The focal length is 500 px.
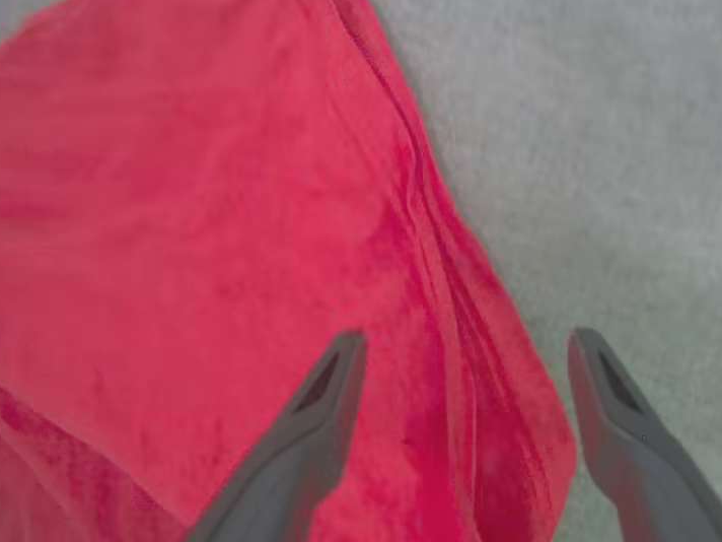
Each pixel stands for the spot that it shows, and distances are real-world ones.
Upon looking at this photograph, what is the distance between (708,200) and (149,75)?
0.215m

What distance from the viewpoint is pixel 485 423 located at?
163mm

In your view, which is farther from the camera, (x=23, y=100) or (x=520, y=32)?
(x=23, y=100)

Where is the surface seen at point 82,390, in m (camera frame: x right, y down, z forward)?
(-0.108, 0.047, 0.220)

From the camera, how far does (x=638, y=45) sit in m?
0.158

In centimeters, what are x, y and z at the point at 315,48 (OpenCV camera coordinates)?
(-1.7, -8.4, 19.3)

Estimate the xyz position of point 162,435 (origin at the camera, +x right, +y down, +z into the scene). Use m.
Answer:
(-0.075, 0.063, 0.212)

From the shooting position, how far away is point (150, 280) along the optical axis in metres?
0.219

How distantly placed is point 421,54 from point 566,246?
8.8cm

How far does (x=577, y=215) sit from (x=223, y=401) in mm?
148

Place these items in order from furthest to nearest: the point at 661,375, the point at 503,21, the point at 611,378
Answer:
the point at 503,21 → the point at 661,375 → the point at 611,378

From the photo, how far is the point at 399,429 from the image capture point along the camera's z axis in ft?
0.581

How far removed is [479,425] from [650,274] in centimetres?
7.5

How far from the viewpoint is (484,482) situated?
164 millimetres

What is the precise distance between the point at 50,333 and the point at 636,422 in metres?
0.227

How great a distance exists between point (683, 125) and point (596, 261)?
55 millimetres

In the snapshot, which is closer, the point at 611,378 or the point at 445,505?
the point at 611,378

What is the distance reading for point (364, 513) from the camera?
0.594ft

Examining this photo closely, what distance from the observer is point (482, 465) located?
16.4 cm

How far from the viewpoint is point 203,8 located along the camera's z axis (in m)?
0.208

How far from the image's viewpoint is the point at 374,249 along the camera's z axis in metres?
0.185

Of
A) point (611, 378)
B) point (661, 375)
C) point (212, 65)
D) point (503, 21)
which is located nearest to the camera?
point (611, 378)

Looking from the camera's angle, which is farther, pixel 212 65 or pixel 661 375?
pixel 212 65
